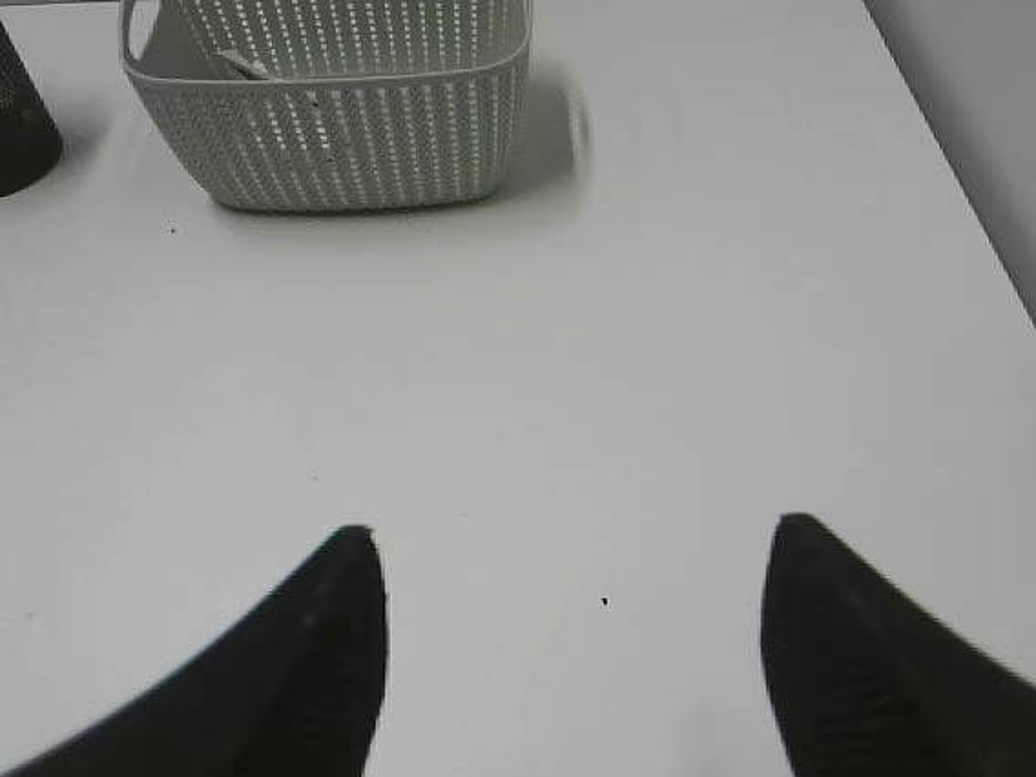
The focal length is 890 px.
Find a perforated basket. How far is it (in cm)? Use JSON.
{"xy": [329, 110], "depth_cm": 43.8}
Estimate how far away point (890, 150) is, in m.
0.535
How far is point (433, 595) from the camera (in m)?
0.361
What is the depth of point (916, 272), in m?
0.472
